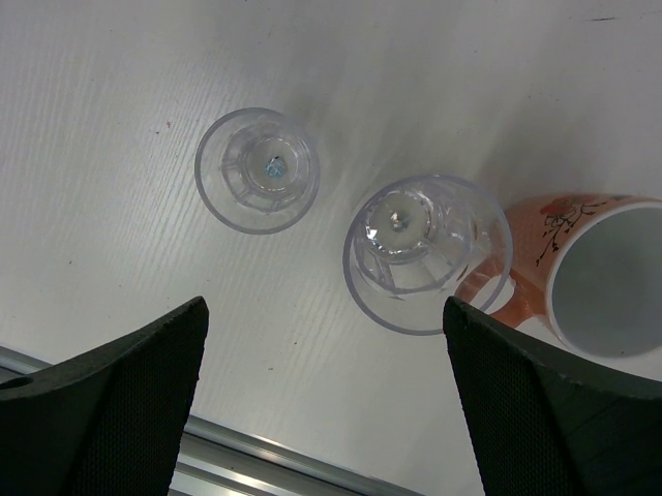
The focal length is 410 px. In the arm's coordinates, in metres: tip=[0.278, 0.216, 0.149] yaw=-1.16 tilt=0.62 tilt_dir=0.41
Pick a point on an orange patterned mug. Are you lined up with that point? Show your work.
Orange patterned mug: pixel (600, 275)
Where the gripper would land, going straight down: (326, 230)
Offset right in the picture ~ 0.170 m
Offset up in the picture ~ -0.022 m
Picture right, in the arm's axes = (cos(yaw), sin(yaw)) = (cos(-1.16), sin(-1.16)) = (0.399, -0.917)
Picture up, in the arm's axes = (-sin(yaw), cos(yaw)) = (0.917, 0.399)
Move = offset right * picture right + offset up * picture up = 0.170 * (0.399, -0.917) + (-0.022) * (0.917, 0.399) = (0.048, -0.165) m
Goal = tip + move = (0.278, 0.216) + (0.048, -0.165) = (0.326, 0.051) m
Distance to move = sqrt(0.048**2 + (-0.165)**2) = 0.172 m
Lined up (within 0.02 m)? 0.172 >= 0.02, so no
